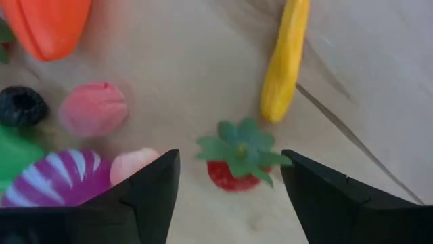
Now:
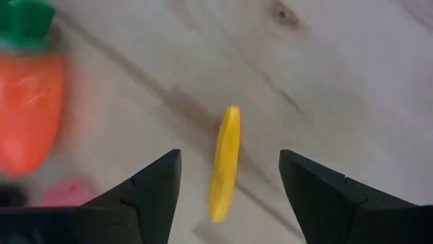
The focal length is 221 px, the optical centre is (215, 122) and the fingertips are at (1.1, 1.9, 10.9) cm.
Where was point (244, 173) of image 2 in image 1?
[307, 71]
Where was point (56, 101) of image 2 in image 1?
out of view
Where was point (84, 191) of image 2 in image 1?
[118, 93]
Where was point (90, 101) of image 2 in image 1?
out of view
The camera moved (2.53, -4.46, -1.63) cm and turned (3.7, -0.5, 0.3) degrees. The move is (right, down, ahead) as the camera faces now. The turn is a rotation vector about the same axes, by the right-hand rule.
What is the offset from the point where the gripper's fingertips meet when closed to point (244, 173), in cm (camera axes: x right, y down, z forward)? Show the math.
Match in image 1: (307, 71)
Lens distortion: small
Without the rotation = (307, 71) rotated by (-3.7, 0.5, -0.3) degrees = (308, 85)
Parallax in y = 85 - 173 = -88 px
Pixels from centre = 85 - 122 = -37 px
Depth = (focal length * move down - pixels from centre * move ahead) / parallax = (221 * (-4.46) - (-37) * (-1.63)) / (-88) = (-985.66 - 60.31) / (-88) = -1045.97 / (-88) = 11.9 cm
Right of the camera = (x - centre x) * depth / focal length = (244 - 215) * 11.9 / 221 = 1.6 cm
Down from the camera = (y - centre y) * depth / focal length = (173 - 122) * 11.9 / 221 = 2.7 cm
Offset = (right, down, depth) - fingertips = (1.6, 2.7, 11.9) - (1.1, 1.9, 10.9) = (0.5, 0.8, 1.0) cm
Between the fingers? maybe
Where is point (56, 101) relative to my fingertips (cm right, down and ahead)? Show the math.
Match in image 1: out of view, so can't triangulate
Estimated depth: about 10.8 cm
Right of the camera = (x - centre x) * depth / focal length = (56 - 215) * 10.8 / 221 = -7.8 cm
Down from the camera = (y - centre y) * depth / focal length = (101 - 122) * 10.8 / 221 = -1.0 cm
Offset = (right, down, depth) - fingertips = (-7.8, -1.0, 10.8) - (1.1, 1.9, 10.9) = (-8.9, -2.9, -0.1) cm
Between the fingers? no
